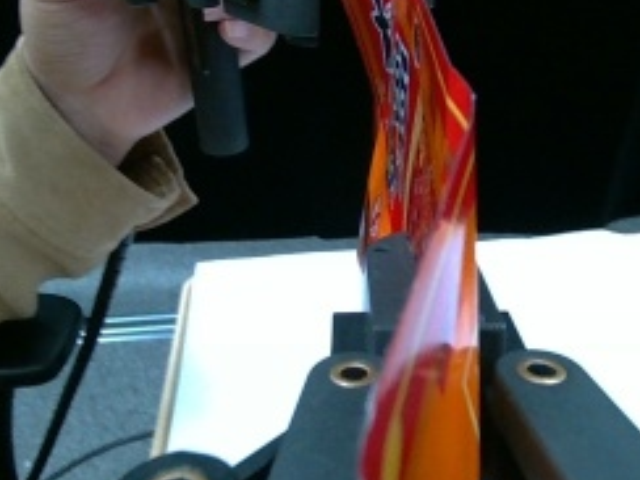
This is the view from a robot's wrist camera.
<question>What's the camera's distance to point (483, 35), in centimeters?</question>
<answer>Point (483, 35) sits about 112.4 centimeters away.</answer>
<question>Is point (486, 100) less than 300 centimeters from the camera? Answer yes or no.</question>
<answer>Yes</answer>
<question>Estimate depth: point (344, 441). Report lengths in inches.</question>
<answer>That's 2.4 inches.</answer>
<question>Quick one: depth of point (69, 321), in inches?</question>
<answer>Maybe 17.7 inches.</answer>
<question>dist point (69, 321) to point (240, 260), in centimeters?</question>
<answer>I get 14.6 centimeters.</answer>
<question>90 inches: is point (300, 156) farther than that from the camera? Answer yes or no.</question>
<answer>No</answer>
